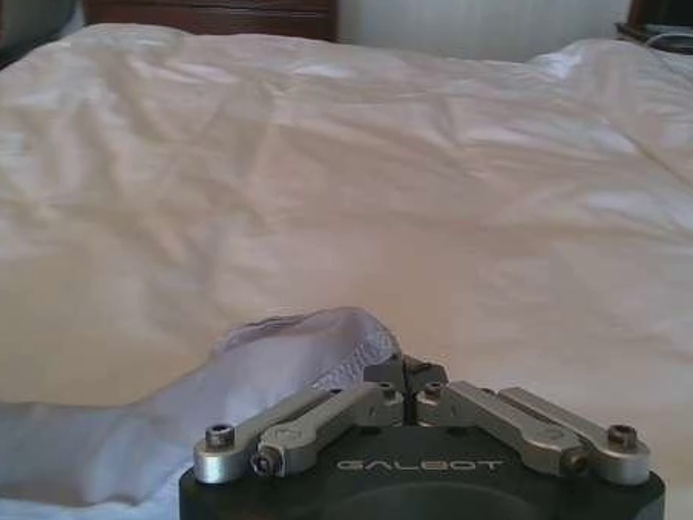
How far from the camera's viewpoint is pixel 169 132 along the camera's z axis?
0.807 m

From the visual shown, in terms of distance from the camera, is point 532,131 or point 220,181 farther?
point 532,131

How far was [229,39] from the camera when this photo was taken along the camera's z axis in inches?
53.93

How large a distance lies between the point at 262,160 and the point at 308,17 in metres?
2.217

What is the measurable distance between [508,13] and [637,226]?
292.7 cm

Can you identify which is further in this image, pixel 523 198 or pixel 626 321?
pixel 523 198

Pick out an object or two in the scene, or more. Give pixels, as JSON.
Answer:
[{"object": "jacket", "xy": [301, 339]}]

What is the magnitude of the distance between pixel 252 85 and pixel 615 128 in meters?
0.615

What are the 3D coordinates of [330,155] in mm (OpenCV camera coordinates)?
(-20, -136, 774)

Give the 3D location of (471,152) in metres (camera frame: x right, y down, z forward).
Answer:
(0.176, -0.152, 0.833)

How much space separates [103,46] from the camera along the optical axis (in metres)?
1.209

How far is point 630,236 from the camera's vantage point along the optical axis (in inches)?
23.32

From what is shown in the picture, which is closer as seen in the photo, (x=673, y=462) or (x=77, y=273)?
(x=673, y=462)

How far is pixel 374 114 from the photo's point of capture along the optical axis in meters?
0.939

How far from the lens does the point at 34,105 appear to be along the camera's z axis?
0.896 metres

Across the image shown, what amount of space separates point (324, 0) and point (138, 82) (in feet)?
6.222

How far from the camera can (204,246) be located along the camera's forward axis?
554mm

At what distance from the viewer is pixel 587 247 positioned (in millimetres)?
570
